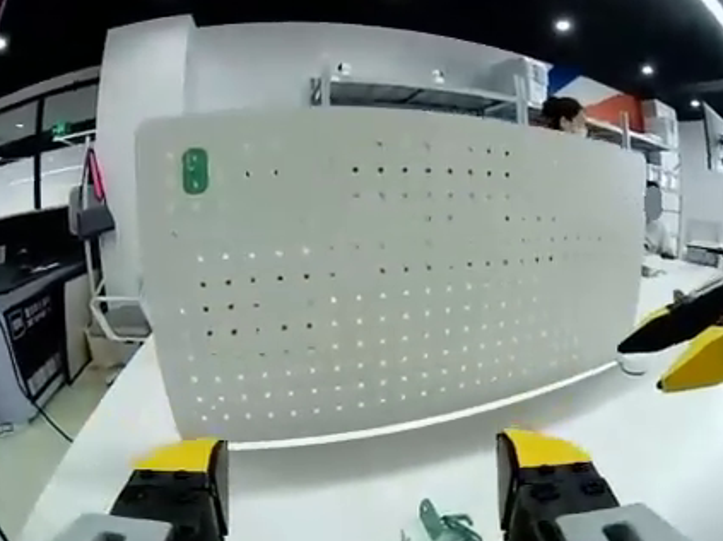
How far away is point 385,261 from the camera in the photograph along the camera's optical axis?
36.9 centimetres

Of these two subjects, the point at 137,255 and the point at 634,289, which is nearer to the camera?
the point at 634,289

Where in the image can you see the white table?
(689,451)

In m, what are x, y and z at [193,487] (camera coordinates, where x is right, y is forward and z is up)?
(-0.041, 0.070, -0.053)

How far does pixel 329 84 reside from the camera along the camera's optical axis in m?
1.980

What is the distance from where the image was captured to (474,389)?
0.432 meters

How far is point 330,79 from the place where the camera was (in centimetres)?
200.1

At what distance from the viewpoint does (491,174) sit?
380 mm

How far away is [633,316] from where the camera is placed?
0.502 m

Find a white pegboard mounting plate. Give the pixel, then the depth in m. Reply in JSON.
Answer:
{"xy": [382, 263], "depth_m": 0.369}

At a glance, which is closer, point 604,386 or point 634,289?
point 604,386

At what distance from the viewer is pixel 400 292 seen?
380 millimetres

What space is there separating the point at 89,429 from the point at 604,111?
16.266 feet

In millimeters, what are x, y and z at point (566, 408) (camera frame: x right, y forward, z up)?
(286, 418, -192)

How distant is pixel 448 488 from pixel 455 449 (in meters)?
0.068

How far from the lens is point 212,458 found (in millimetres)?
87

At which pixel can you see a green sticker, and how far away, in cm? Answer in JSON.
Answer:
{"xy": [195, 171], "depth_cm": 30.7}

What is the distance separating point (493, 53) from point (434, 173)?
344.5 centimetres

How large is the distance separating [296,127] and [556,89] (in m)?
4.017

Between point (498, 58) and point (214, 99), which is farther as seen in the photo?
point (498, 58)
